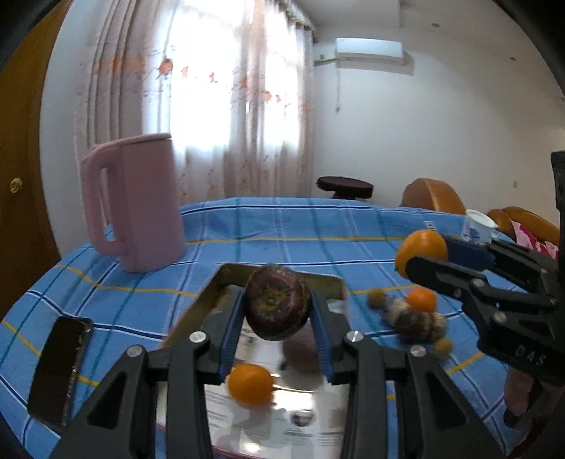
If you measured straight from the dark brown-purple fruit near (278, 306) to the open metal tin near (226, 282) with a ruler, what would you get in mm? No need to be exact. Leave out the unit.
178
Compute the depth of the brown scaly fruit near (417, 321) in camera coordinates. Report lengths in mm. No need to be exact. Leave out the unit.
185
Estimate the camera's range to the spot at (158, 205). Report lengths in mm. No need to be exact. Leave out the unit.
296
By what amount is the stool near (344, 185) deeper than the purplish fruit near (304, 360) in mm? No need to be exact. Leave out the unit.
1842
closer one? the spot at (390, 153) / the spot at (163, 338)
spot at (163, 338)
Need depth of the open metal tin near (226, 282) from the camera. Report lengths in mm. No need to be exact. Leave out the unit.
269
Now determine: the pink jug near (136, 205) or the dark brown-purple fruit near (278, 306), which is farther from the camera?
pink jug
